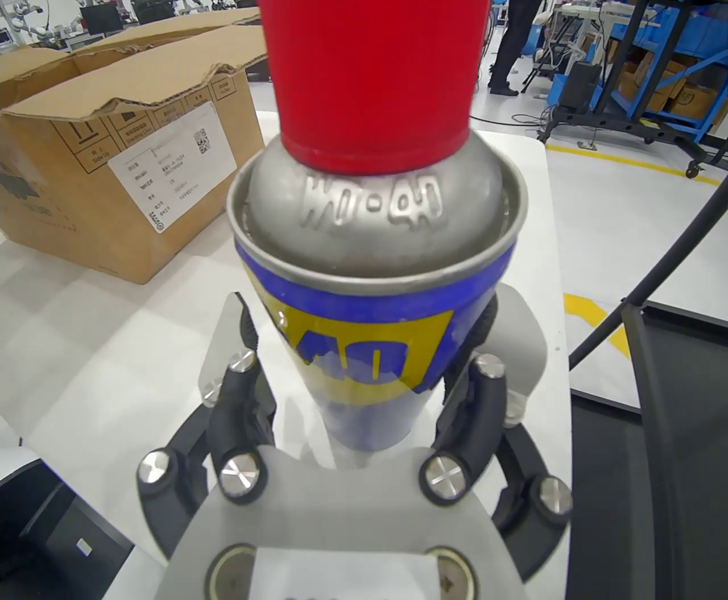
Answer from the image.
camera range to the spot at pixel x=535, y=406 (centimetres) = 16.8
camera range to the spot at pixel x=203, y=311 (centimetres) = 23.6
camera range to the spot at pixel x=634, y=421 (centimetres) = 66.5
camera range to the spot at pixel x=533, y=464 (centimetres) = 6.7
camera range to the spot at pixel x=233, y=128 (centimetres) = 30.6
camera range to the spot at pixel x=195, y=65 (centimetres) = 15.8
